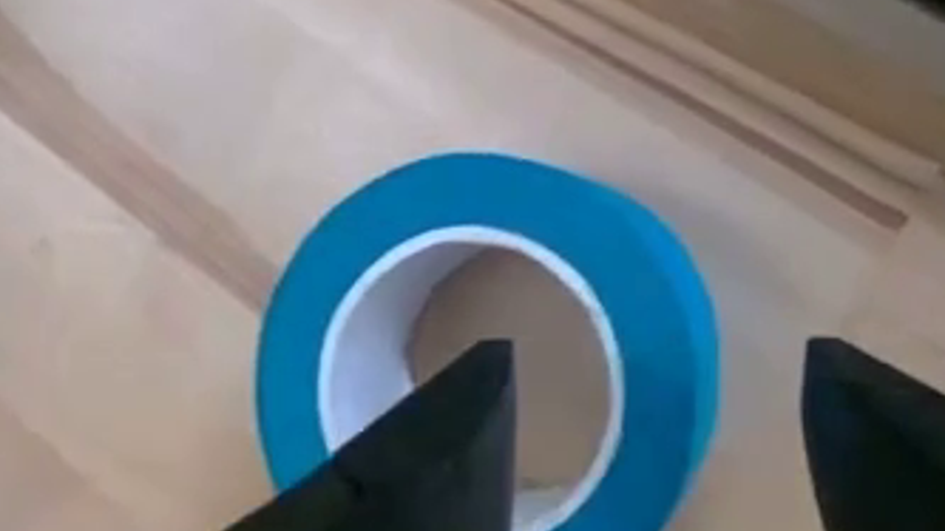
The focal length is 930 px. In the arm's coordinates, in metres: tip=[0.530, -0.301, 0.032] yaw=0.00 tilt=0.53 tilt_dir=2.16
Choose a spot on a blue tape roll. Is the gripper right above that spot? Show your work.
Blue tape roll: pixel (659, 359)
Where the gripper would land: (684, 369)
Error right in the image ≈ -0.003 m
Error up in the image ≈ 0.002 m
Image right, in the arm's axes = (cos(yaw), sin(yaw)) = (cos(0.00), sin(0.00)) = (1.000, 0.000)
Image up, in the arm's axes = (-sin(yaw), cos(yaw)) = (0.000, 1.000)
Move = error right × image right + error up × image up = -0.003 × (1.000, 0.000) + 0.002 × (0.000, 1.000) = (-0.003, 0.002) m
Target = tip + move = (0.530, -0.301) + (-0.003, 0.002) = (0.527, -0.299) m
Length of the move = √((-0.003)² + 0.002²) = 0.004 m
Lined up (within 0.02 m)? 0.004 < 0.02, so yes
